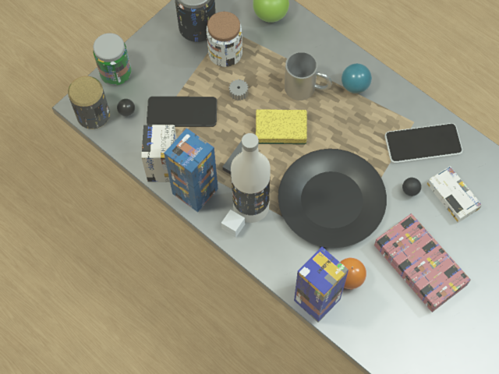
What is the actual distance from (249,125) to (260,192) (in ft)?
0.880

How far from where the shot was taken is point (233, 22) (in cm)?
197.9

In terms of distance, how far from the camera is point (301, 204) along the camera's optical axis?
75.63 inches

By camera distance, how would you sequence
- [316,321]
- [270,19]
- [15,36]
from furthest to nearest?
[15,36] > [270,19] > [316,321]

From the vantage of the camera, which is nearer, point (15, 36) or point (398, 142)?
point (398, 142)

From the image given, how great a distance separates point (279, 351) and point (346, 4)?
1.142m

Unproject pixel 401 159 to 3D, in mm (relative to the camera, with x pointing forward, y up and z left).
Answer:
(1958, 59, -328)

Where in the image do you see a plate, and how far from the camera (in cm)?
(332, 198), 192.6 cm

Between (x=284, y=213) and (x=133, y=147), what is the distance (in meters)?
0.364

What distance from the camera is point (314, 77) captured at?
77.56 inches

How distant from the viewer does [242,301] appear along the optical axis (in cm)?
248.5

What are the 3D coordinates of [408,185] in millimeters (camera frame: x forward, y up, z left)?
(1901, 2, -333)

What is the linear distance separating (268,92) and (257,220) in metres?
0.314

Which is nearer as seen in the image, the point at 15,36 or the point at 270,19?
the point at 270,19

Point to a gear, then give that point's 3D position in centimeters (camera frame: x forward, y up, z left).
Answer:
[238, 89], at (201.6, 21.5, 2.3)

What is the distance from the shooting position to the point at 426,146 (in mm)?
1970

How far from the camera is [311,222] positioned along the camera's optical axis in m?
1.903

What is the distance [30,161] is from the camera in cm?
266.7

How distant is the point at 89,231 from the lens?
2.574 meters
